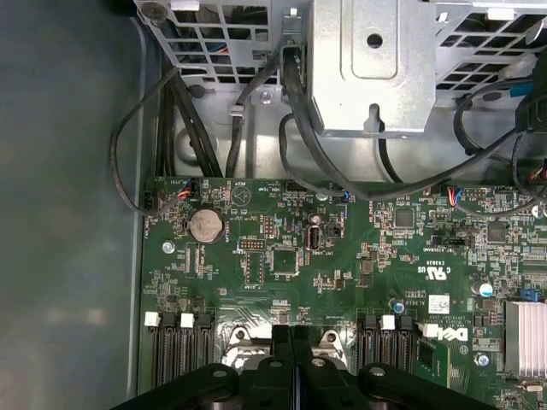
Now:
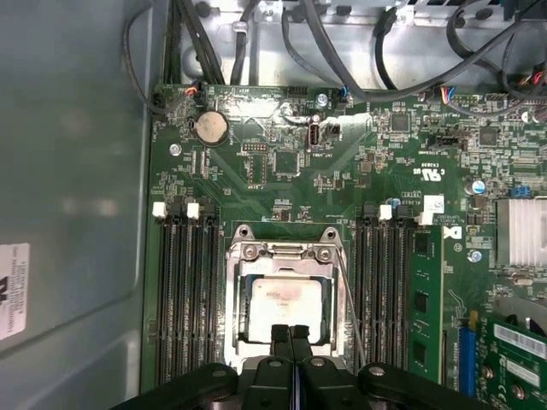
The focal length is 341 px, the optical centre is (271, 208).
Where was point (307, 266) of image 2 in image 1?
hidden
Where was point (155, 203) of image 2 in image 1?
[147, 312]
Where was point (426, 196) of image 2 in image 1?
[430, 296]
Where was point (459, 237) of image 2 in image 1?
[465, 338]
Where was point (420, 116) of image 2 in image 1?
[425, 211]
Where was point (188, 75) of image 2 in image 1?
[181, 159]
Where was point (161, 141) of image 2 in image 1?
[154, 238]
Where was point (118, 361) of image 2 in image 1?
out of view
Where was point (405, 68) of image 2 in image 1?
[410, 153]
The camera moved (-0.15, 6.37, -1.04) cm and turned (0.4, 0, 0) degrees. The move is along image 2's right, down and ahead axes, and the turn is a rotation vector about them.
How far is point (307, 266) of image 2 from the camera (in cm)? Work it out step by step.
Same point in image 1: hidden, so can't triangulate
Estimated depth ≈ 20.9 cm
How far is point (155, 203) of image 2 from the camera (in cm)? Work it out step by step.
Same point in image 1: (147, 312)
Lens distortion: small
Without the rotation = (147, 312) rotated by (-0.4, 0, 0) degrees = (147, 315)
Parallax in y = 315 − 203 = 112 px
Pixels from centre = 315 − 208 = 107 px
Depth = (focal length × move down − pixels from centre × move ahead) / parallax = (341 × 6.37 − 107 × (-1.04)) / 112 = (2172.17 − (-111.28)) / 112 = 2283.45 / 112 = 20.4 cm
